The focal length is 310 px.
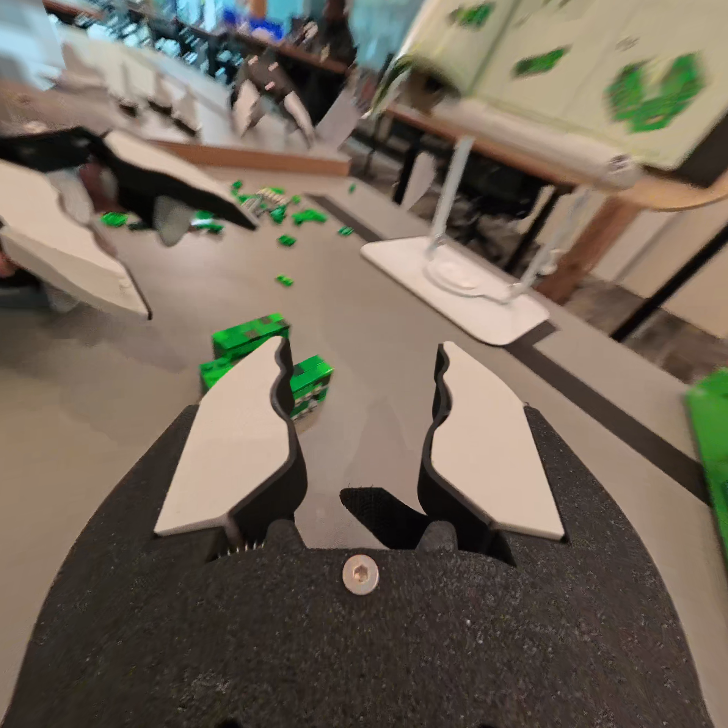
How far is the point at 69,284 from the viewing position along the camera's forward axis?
12.8cm

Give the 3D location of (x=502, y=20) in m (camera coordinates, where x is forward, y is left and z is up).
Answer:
(0.270, -0.122, 0.304)

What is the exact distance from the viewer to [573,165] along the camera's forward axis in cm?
25.6

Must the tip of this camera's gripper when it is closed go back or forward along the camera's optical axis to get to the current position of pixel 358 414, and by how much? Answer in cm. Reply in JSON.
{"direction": "forward", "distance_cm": 6.9}

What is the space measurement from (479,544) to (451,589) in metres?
0.021

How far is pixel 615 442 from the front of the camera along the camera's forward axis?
25.8cm

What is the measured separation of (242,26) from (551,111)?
151.05 inches

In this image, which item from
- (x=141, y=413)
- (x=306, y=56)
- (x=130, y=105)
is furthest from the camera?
(x=306, y=56)

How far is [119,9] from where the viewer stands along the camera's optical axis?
394.3 cm

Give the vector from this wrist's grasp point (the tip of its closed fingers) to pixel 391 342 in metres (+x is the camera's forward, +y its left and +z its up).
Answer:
(0.137, -0.025, 0.010)

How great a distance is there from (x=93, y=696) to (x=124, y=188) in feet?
0.827

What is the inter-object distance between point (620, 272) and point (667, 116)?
3.548 meters

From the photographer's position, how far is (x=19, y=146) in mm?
145

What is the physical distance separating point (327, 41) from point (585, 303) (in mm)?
3159

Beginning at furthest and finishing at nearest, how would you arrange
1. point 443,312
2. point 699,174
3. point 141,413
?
1. point 443,312
2. point 699,174
3. point 141,413

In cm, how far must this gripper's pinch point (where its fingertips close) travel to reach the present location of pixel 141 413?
13.5

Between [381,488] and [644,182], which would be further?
[644,182]

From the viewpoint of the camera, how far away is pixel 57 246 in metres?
0.125

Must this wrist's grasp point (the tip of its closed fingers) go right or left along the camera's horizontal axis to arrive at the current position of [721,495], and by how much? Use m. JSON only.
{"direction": "right", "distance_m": 0.265}

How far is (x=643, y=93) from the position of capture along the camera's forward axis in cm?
22.8

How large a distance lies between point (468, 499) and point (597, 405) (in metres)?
0.302

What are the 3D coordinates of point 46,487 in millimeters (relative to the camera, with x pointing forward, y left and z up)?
(138, 143, -56)

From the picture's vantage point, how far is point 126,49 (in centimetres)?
101.6

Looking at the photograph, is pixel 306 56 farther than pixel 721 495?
Yes

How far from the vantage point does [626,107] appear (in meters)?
0.234

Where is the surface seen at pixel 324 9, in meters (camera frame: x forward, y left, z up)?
(2.775, 0.360, 3.223)

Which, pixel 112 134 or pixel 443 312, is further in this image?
pixel 443 312
